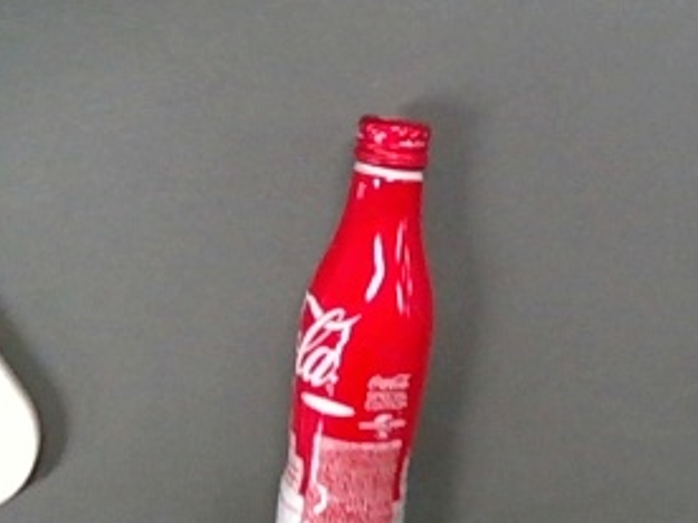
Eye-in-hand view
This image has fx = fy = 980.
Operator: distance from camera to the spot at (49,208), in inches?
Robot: 16.0 inches
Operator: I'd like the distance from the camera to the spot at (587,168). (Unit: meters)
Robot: 0.386 meters
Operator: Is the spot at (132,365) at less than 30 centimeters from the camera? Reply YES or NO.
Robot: NO
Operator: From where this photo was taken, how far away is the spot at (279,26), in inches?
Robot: 15.2 inches
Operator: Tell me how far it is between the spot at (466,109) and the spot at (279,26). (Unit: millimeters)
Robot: 80 millimeters
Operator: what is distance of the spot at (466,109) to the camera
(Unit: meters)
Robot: 0.386 meters
